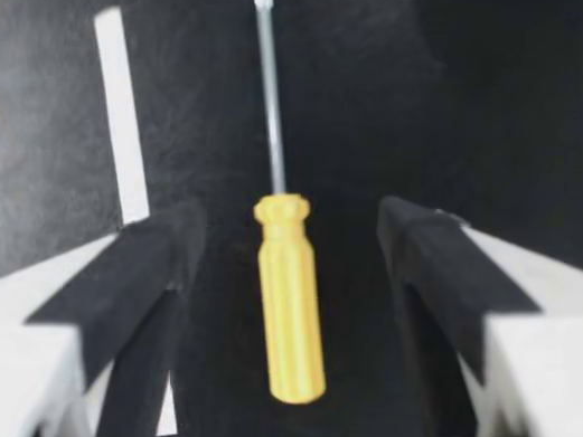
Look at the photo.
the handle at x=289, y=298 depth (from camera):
23.4 cm
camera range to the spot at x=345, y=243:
25.5 cm
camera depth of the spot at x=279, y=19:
25.2 cm
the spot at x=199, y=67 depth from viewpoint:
25.2 cm
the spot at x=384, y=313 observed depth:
25.6 cm
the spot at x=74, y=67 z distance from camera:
25.1 cm
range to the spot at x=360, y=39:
25.3 cm
